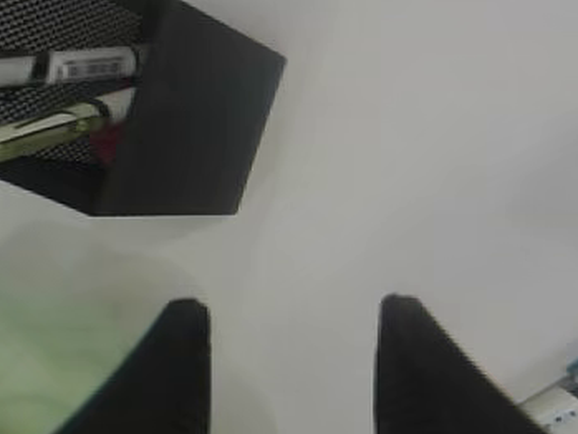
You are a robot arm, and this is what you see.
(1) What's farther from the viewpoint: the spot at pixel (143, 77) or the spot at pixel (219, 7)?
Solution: The spot at pixel (219, 7) sits farther back.
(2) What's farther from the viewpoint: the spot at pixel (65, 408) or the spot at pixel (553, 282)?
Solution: The spot at pixel (65, 408) sits farther back.
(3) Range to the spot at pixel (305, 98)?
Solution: Somewhere near 13.4 inches.
